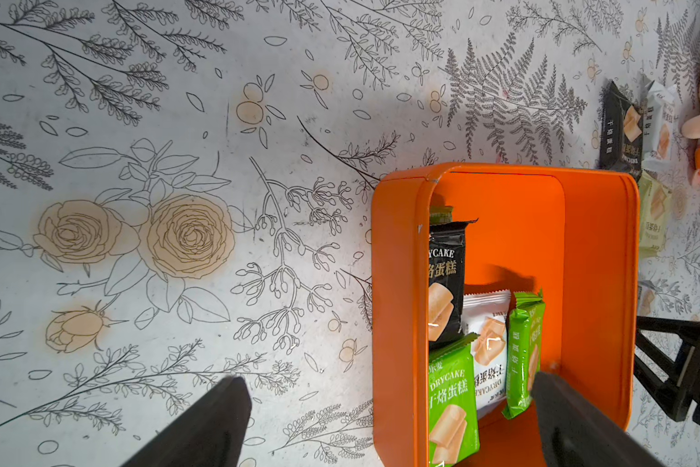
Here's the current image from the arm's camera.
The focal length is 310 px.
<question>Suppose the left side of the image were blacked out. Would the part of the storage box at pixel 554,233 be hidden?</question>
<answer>no</answer>
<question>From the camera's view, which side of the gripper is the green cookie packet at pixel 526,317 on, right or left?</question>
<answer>right</answer>
